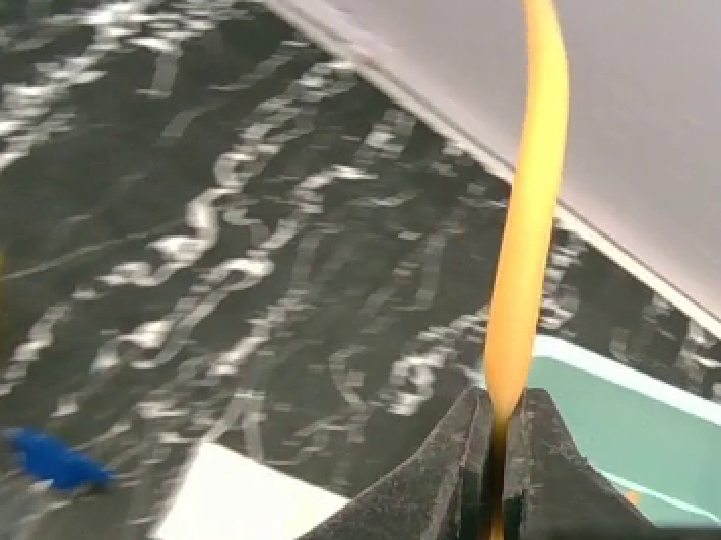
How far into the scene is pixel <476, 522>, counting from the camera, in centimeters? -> 11.1 cm
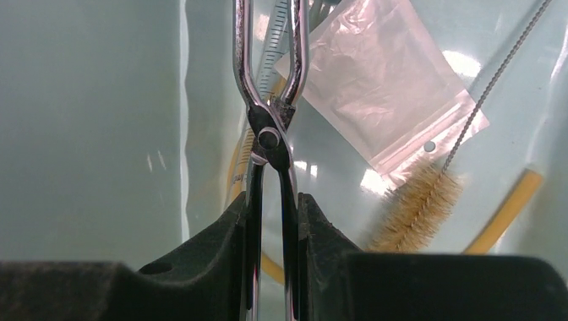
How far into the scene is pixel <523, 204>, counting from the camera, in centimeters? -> 18.3 cm
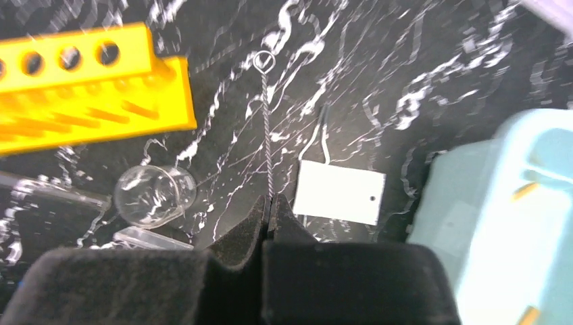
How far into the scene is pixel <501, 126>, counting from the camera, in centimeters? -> 33.4 cm
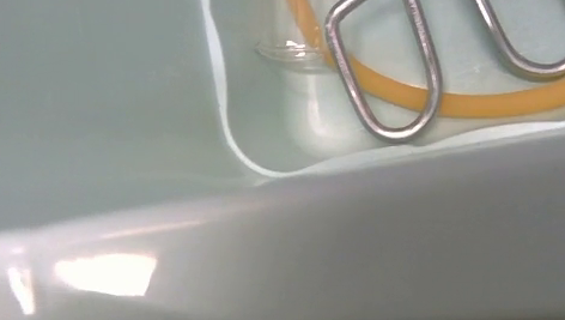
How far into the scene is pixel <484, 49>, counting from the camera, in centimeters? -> 16.0 cm
